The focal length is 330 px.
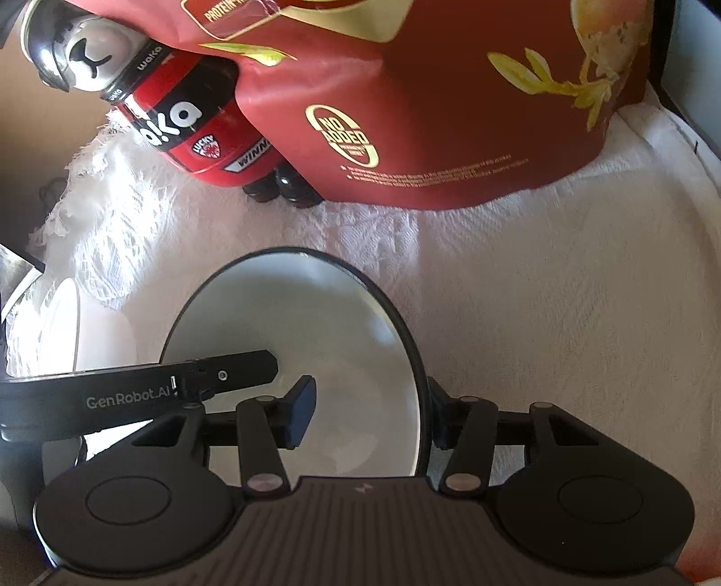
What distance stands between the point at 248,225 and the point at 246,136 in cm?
10.1

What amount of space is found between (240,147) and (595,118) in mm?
190

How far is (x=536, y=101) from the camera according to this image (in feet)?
0.355

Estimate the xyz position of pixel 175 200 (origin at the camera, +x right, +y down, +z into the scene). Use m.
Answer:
(-0.170, -0.092, 0.259)

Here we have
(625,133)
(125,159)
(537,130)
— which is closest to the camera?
(537,130)

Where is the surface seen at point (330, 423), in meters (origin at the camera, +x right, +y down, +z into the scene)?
(-0.016, 0.056, 0.149)

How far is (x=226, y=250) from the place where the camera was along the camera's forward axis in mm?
247

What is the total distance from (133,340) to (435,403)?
1.005 feet

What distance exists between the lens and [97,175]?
0.854 feet

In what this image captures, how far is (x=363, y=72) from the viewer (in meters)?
0.093

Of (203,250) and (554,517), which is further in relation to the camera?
(203,250)

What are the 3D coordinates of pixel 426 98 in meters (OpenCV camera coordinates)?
(0.022, -0.074, 0.105)

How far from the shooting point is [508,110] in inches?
4.40

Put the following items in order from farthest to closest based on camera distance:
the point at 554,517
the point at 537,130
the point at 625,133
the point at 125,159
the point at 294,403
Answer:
the point at 125,159
the point at 625,133
the point at 537,130
the point at 294,403
the point at 554,517

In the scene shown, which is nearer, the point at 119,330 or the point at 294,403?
the point at 294,403

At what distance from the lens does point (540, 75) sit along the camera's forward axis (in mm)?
95

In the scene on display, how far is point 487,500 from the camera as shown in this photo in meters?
0.052

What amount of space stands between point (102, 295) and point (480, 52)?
1.367ft

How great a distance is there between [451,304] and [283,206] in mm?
145

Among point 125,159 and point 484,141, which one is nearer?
point 484,141

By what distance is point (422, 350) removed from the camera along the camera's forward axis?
0.173 meters

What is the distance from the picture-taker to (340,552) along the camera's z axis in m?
0.039

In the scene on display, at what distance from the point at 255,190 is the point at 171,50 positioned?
0.462 ft
